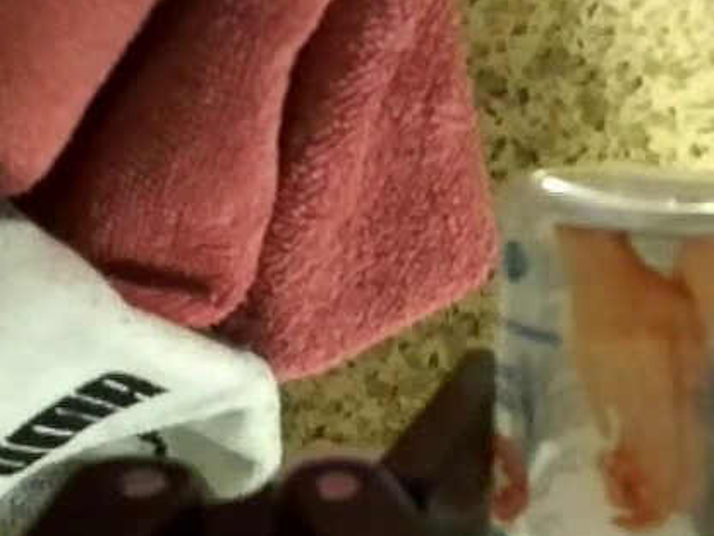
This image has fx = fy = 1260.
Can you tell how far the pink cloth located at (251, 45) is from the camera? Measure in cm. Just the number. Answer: 22.0
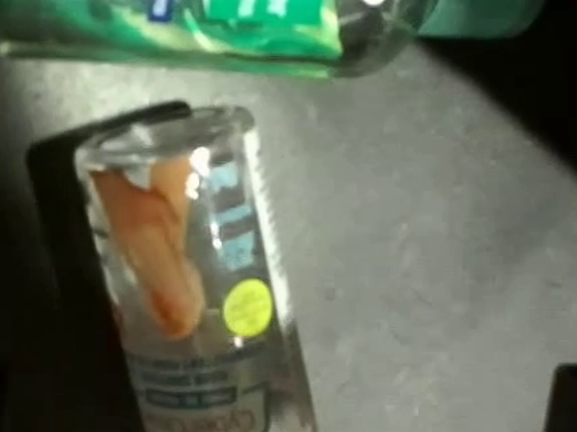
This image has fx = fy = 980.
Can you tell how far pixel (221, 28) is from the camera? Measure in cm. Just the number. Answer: 18.3
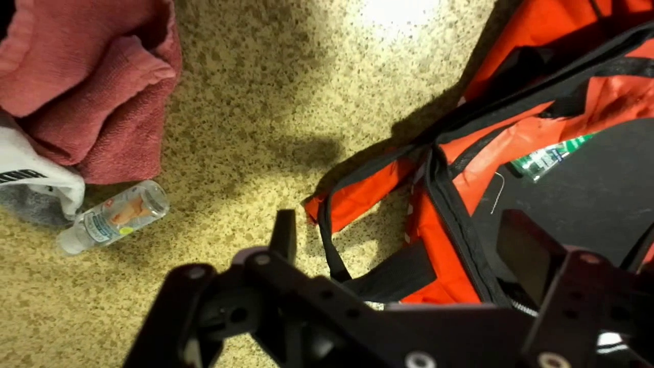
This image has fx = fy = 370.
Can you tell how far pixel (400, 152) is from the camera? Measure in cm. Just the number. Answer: 31.9
